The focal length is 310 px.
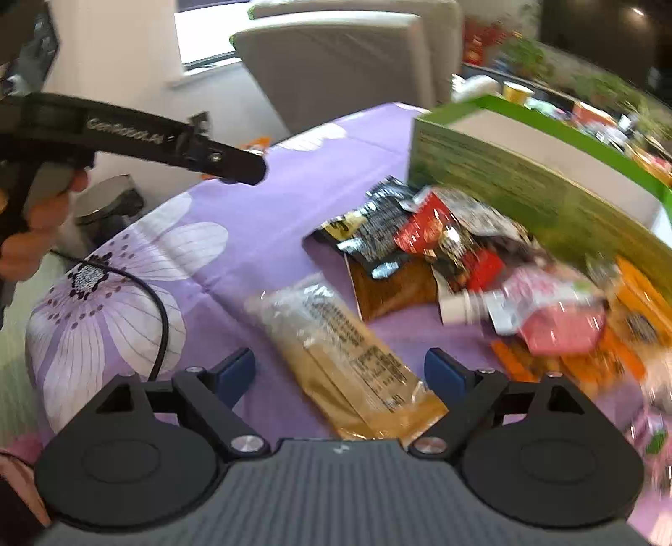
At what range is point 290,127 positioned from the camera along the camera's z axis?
968 mm

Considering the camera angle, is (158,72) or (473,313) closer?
(473,313)

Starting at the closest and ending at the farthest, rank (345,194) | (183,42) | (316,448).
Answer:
(316,448)
(345,194)
(183,42)

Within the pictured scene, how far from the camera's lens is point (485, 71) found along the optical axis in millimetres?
1720

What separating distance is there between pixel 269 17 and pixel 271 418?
86.3cm

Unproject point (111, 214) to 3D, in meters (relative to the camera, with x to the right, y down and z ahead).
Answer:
(-0.630, -0.178, 0.681)

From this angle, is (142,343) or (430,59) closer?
(142,343)

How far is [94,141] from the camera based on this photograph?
83 millimetres

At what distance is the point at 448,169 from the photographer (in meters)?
0.23

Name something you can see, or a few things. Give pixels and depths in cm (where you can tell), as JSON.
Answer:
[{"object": "black cable", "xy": [156, 301]}, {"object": "green box", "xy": [524, 180], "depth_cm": 18.6}, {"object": "clear-and-gold packet", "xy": [348, 357]}]

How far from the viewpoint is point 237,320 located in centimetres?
17.3

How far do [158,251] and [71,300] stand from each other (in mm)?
90

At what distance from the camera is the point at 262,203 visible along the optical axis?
253 millimetres

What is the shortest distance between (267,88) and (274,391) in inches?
36.45

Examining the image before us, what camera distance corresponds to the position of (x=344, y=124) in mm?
375

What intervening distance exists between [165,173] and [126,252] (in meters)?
0.97

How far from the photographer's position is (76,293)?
186 millimetres

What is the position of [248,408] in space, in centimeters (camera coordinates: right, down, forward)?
(-4.4, 6.2, 13.8)
